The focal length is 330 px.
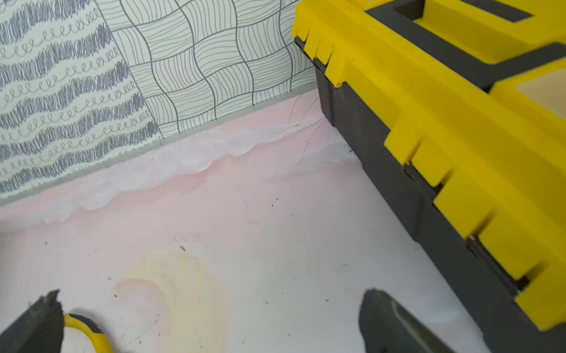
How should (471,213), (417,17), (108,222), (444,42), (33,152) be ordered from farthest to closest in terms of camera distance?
1. (33,152)
2. (108,222)
3. (417,17)
4. (444,42)
5. (471,213)

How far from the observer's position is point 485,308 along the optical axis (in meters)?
0.275

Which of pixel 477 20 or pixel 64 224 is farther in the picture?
pixel 64 224

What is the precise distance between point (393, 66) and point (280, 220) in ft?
0.658

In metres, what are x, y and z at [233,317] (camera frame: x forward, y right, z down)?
(0.327, -0.050, 0.123)

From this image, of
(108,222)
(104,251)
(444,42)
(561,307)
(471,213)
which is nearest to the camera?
(561,307)

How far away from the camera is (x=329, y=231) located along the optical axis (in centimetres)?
37.1

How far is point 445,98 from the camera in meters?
0.213

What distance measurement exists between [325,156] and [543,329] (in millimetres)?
278

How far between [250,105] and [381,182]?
0.877 ft

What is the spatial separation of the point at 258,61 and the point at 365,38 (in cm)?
26.4

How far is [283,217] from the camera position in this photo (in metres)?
0.390

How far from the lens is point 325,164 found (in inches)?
16.90

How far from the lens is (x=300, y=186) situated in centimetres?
41.4

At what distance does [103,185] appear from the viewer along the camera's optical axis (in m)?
0.466

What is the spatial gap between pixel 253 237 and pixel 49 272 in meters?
0.267

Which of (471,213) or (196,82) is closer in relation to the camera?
(471,213)

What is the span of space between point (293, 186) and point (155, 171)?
0.212 metres

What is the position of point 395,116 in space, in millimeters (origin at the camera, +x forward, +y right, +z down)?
(248, 75, -41)

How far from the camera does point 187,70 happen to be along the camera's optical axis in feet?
1.544

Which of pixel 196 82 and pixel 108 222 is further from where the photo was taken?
pixel 196 82

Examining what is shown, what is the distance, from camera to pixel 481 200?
0.196 m

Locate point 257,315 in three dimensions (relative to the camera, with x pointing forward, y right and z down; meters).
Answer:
(0.327, -0.028, 0.119)
